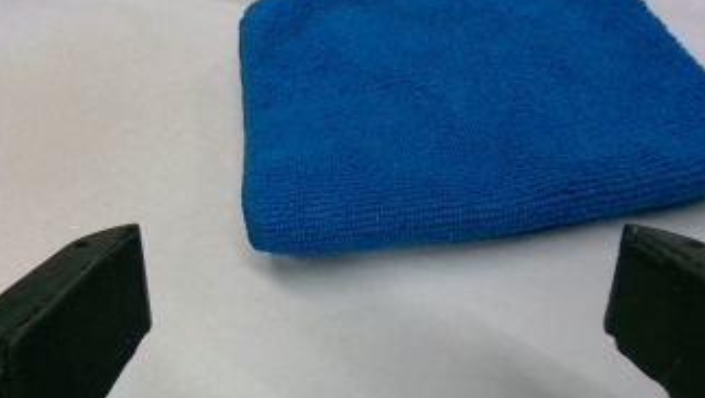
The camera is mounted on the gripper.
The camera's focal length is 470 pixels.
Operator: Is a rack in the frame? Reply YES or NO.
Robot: NO
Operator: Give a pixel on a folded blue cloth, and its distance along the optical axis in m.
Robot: (481, 109), 0.175 metres
